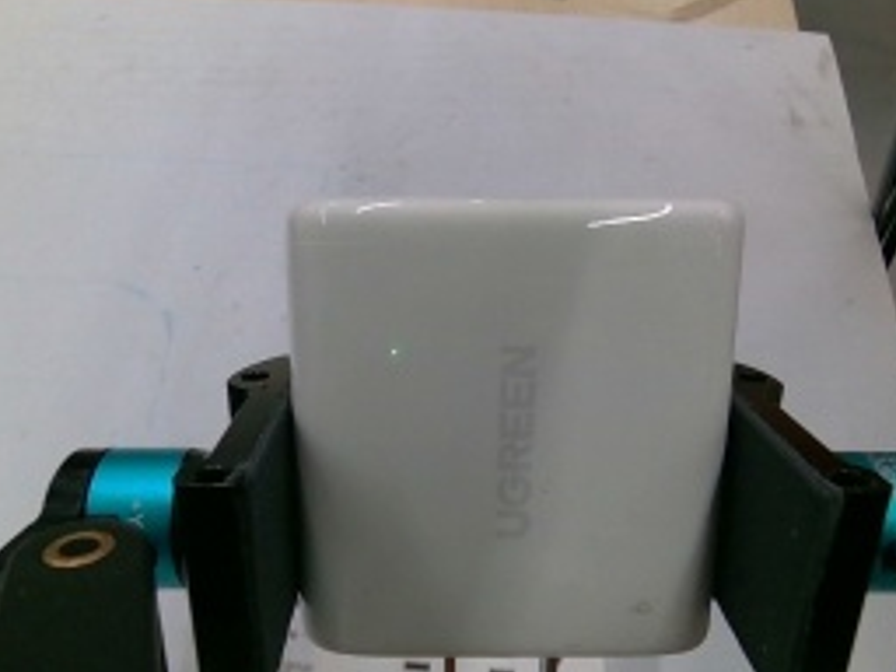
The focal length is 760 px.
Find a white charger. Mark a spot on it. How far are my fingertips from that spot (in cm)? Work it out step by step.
Where the fingertips would meet: at (492, 456), depth ≈ 11.4 cm
White charger: at (516, 327), depth ≈ 8.2 cm
Forward = object depth - fingertip depth = 8.2 - 11.4 = -3.2 cm
Right of the fingertips ≈ 0.0 cm
Down from the fingertips ≈ -1.6 cm
Straight-line distance = sqrt(forward^2 + right^2 + down^2) = sqrt((-3.2)^2 + 0.0^2 + (-1.6)^2) = 3.6 cm
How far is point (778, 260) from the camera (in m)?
0.329
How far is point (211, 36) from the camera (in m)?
0.395
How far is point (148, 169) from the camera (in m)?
0.353
